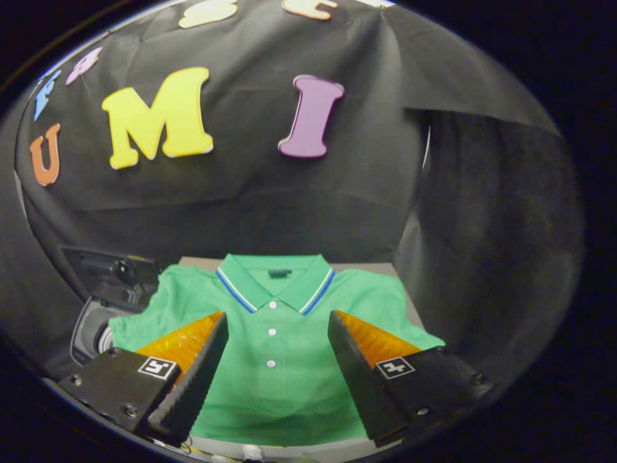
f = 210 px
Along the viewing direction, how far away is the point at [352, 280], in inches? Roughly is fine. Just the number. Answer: 11
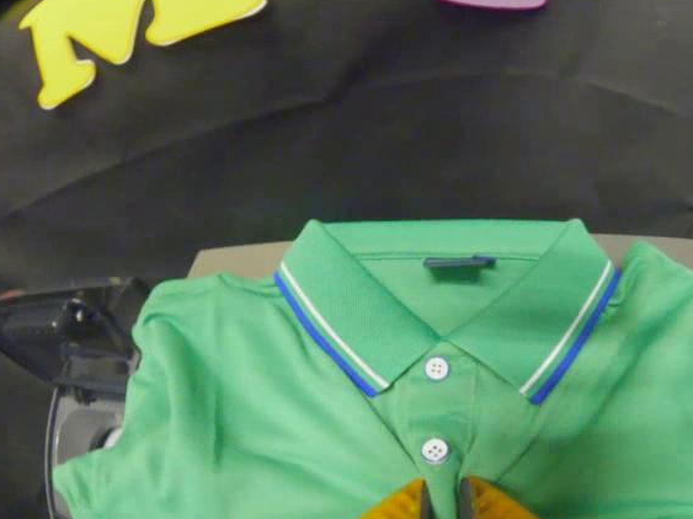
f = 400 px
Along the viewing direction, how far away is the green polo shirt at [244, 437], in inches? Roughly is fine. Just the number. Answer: 6
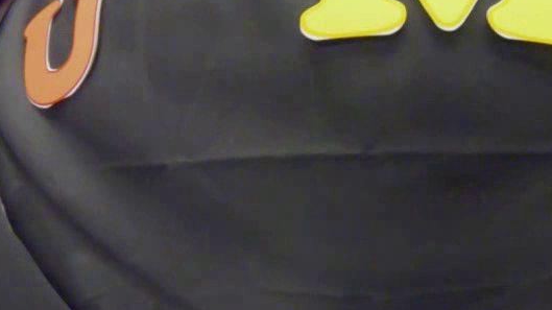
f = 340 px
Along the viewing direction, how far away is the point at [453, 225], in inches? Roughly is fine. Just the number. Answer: 17
